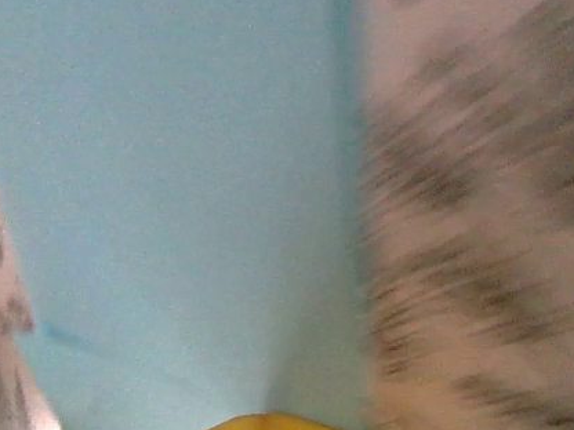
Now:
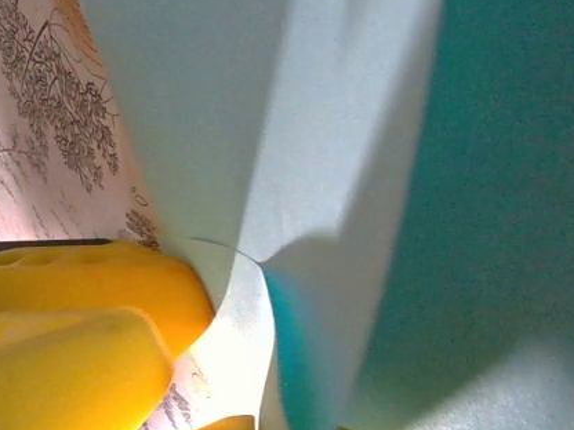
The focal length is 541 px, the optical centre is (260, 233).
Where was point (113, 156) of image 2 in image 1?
[0, 250]
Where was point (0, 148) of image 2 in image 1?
out of view
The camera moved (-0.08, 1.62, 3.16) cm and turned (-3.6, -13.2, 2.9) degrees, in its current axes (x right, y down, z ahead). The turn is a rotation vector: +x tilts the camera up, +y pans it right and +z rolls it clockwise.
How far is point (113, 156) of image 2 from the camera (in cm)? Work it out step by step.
In image 1: (0, 250)
Lens distortion: small
Without the rotation = (0, 250) rotated by (3.6, 13.2, -2.9) degrees = (141, 225)
Parallax in y = 225 - 156 = 69 px
Pixels from centre = 225 - 233 = -8 px
Depth = (focal length * move down - pixels from centre * move ahead) / parallax = (541 * 1.62 - (-8) * 3.16) / 69 = (876.42 - (-25.28)) / 69 = 901.7 / 69 = 13.1 cm
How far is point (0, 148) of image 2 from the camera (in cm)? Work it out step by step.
In image 1: out of view, so can't triangulate
Depth by eye ~ 23.1 cm
